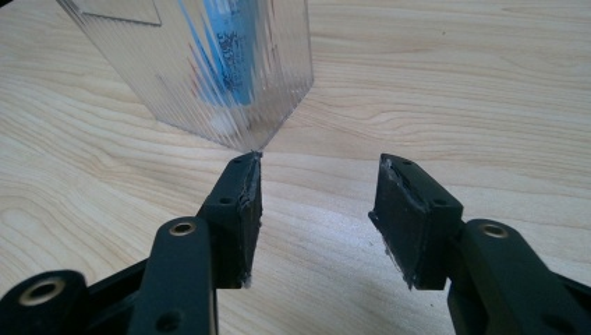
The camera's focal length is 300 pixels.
[request] Estimate the distance from the camera to pixel (368, 71).
[reply] 0.215 m.
[request] Length of the straight line joining pixel (368, 71) and pixel (344, 172)?
[reply] 0.088 m.
[request] Is pixel (190, 183) out past 0.07 m from the camera?
[reply] Yes.
[request] Pixel (506, 168) is it farther from camera than pixel (321, 137)?
[reply] No.
